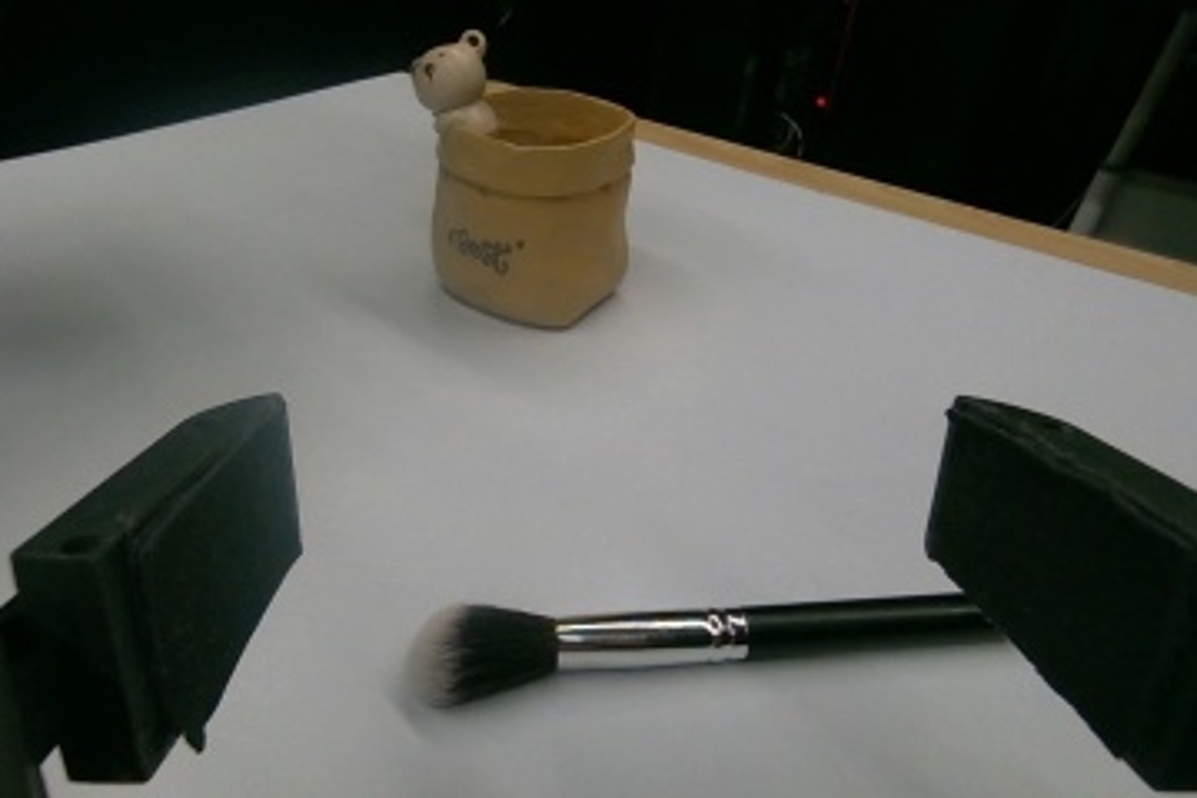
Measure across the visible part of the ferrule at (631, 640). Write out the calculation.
Real size ~ 4.4 cm
Edge pixels: (560, 644), (746, 635)
Size in pixels = sqrt((746 - 560)**2 + (644 - 635)**2) = 186 px
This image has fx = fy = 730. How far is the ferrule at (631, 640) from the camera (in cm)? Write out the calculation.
Depth = focal length * real size / size in pixels = 730 * 4.4 / 186 = 17.3 cm
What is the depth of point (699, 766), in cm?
15.8
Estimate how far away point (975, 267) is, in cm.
34.8
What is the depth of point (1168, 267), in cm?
39.2
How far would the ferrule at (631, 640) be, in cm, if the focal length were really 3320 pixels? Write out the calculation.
Depth = focal length * real size / size in pixels = 3320 * 4.4 / 186 = 78.5 cm
